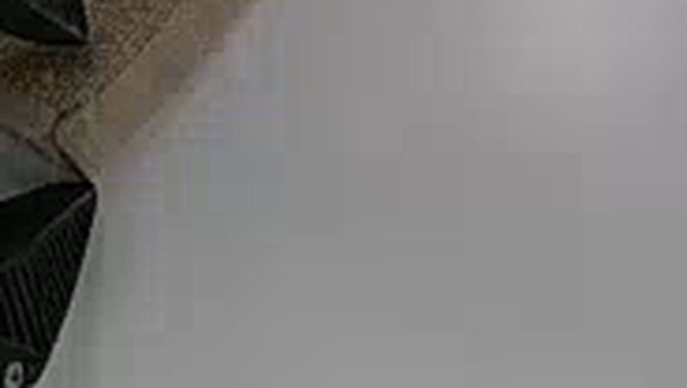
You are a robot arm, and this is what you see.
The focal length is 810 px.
| viewer distance to point 259,91 | 22.4 cm. |
| range to point 468,352 | 23.5 cm. |
| point 494,76 depth value | 25.5 cm. |
| point 289,386 distance from viewpoint | 21.4 cm. |
| depth at point 266,31 | 22.8 cm. |
| point 143,251 depth estimate | 20.5 cm. |
| point 106,27 distance to camera | 20.6 cm. |
| distance point 106,27 to point 468,352 | 13.3 cm. |
